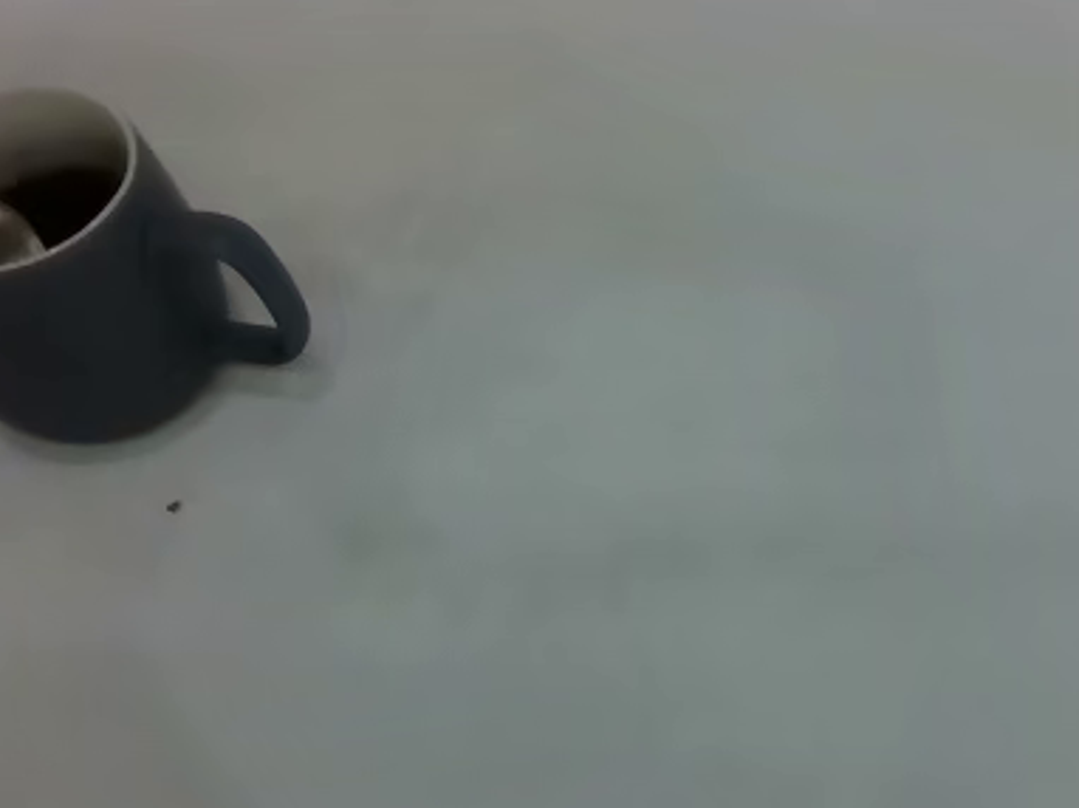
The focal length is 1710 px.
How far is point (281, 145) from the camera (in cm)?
67.1
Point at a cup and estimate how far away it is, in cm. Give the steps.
Position in the image: (63, 292)
Opposite edges: (4, 95), (166, 418)
Span in pixels = √((166 - 4)² + (418 - 95)²) = 361 px
True span ≈ 11.7 cm
Depth = focal length · true span / span in pixels = 1710 · 11.7 / 361 = 55.4 cm
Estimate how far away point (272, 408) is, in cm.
60.4
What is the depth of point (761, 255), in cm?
63.4
